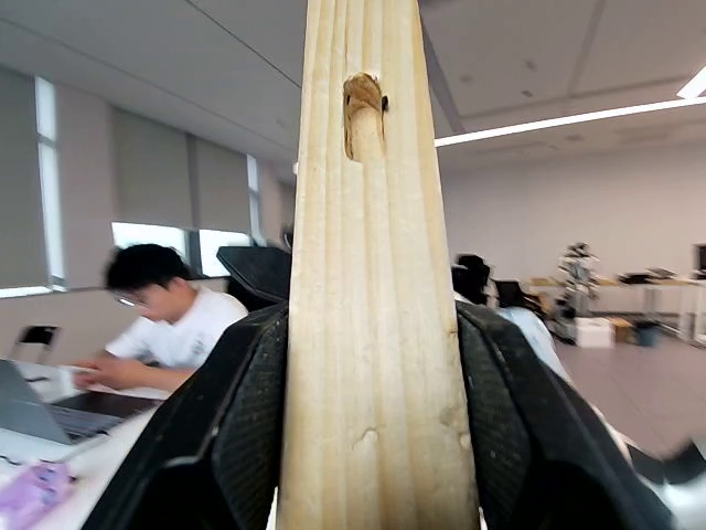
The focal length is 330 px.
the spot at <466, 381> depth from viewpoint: 74 millimetres.
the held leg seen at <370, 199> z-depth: 89 millimetres.
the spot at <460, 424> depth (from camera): 70 millimetres.
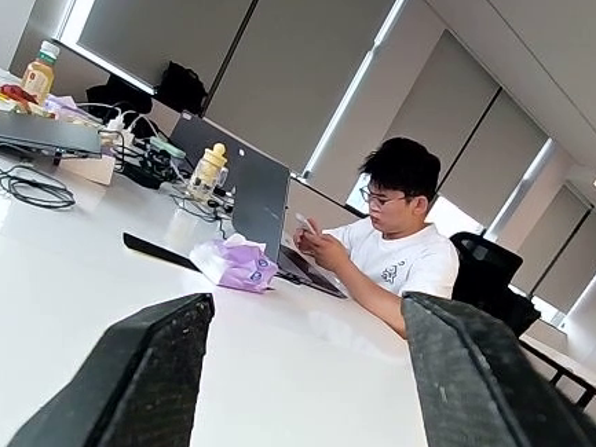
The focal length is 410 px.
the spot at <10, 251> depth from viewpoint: 425 millimetres.
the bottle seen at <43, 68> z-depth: 1100 millimetres.
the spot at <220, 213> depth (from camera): 1265 millimetres.
